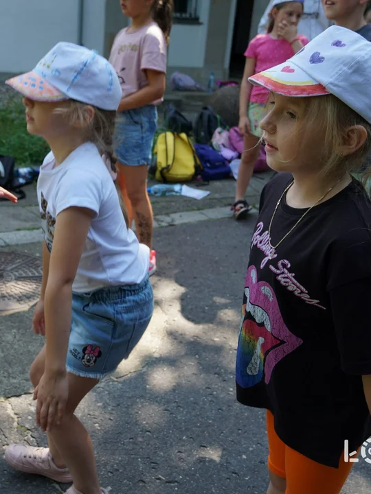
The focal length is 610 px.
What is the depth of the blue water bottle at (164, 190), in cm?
607.6
